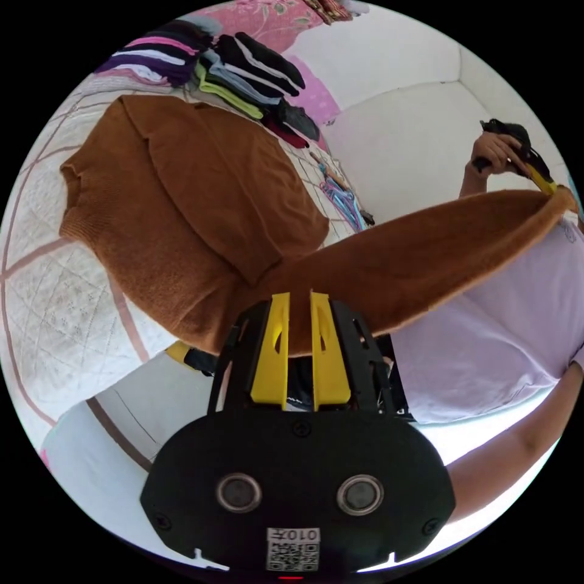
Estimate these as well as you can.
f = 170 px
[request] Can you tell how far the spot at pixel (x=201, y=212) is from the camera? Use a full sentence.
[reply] The depth of the spot at pixel (x=201, y=212) is 26.3 centimeters.
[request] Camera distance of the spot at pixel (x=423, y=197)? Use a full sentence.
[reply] The camera is separated from the spot at pixel (x=423, y=197) by 146.5 centimeters.
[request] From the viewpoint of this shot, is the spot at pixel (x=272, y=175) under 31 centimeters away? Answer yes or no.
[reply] No
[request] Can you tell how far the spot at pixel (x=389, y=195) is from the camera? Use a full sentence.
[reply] The spot at pixel (x=389, y=195) is at a depth of 170.0 centimeters.
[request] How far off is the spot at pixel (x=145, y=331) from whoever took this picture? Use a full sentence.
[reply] The spot at pixel (x=145, y=331) sits 18.5 centimeters from the camera.
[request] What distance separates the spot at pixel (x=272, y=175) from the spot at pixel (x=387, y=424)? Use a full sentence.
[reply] A straight line from the spot at pixel (x=272, y=175) to the spot at pixel (x=387, y=424) would be 66.7 centimeters long.
